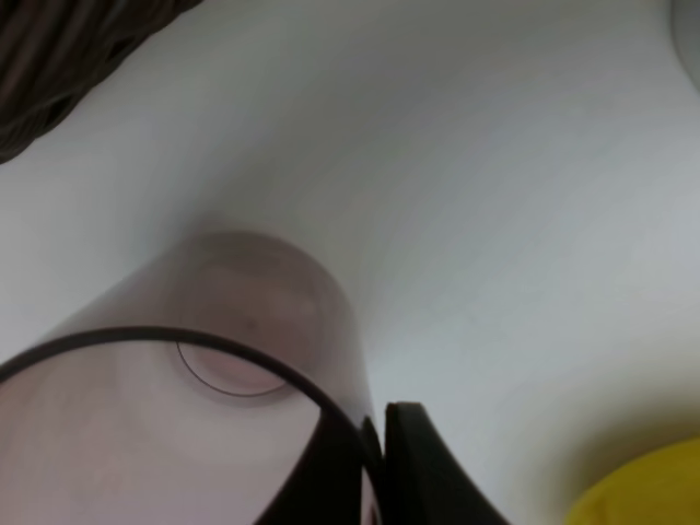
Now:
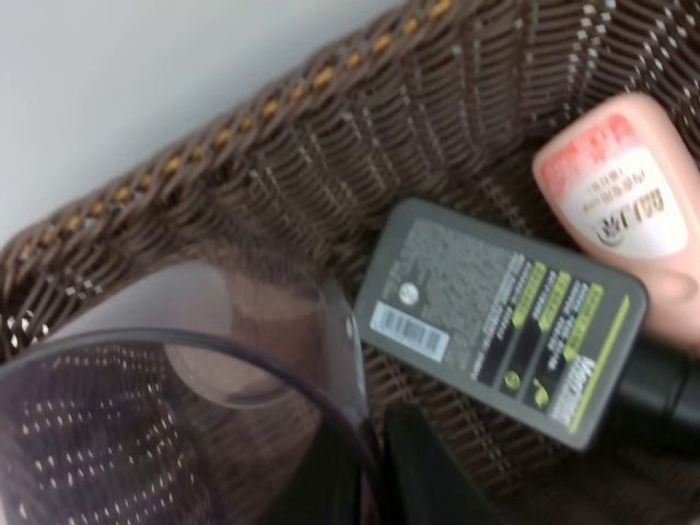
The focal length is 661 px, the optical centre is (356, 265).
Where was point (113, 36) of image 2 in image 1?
out of view
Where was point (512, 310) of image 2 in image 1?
out of view
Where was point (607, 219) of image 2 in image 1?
out of view
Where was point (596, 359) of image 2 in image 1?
out of view
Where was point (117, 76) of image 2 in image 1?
out of view
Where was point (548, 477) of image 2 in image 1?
out of view
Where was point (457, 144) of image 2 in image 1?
out of view
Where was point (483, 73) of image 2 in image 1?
out of view
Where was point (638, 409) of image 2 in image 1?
out of view
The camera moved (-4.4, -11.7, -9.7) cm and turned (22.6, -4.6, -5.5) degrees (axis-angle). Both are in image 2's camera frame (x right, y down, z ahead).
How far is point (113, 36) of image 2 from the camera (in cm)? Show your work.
In image 1: out of view, so can't triangulate
Estimated depth ≈ 30.1 cm
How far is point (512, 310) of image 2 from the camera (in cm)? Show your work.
In image 1: out of view, so can't triangulate
Estimated depth ≈ 24.2 cm
